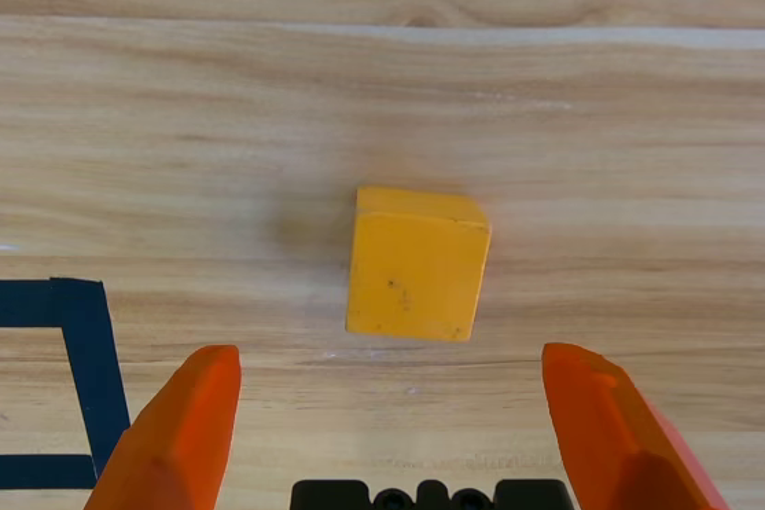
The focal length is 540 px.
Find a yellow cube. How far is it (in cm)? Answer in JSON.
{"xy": [420, 245], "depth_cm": 16.0}
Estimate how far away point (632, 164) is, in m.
0.19
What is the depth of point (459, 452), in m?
0.24
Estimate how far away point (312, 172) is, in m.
0.19
